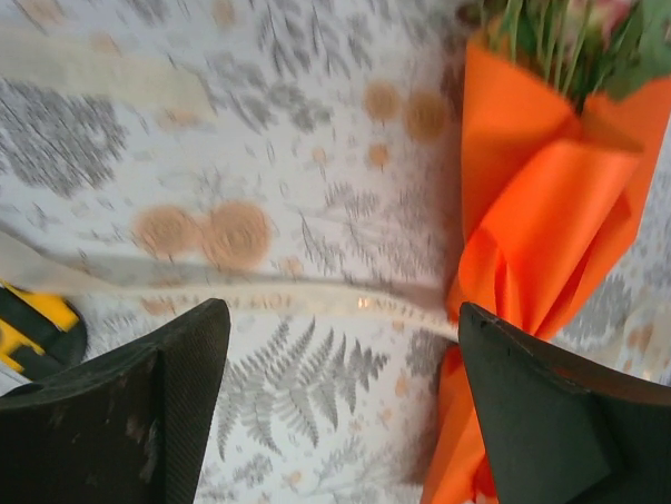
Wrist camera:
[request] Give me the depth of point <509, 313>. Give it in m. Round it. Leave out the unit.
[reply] 0.35
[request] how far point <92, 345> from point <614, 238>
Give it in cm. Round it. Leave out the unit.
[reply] 39
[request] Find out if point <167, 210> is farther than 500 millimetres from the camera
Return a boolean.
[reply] false
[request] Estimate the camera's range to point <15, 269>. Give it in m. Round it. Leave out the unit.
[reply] 0.20
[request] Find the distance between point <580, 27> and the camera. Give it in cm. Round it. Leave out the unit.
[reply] 35
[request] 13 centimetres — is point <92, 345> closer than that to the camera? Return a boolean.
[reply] false
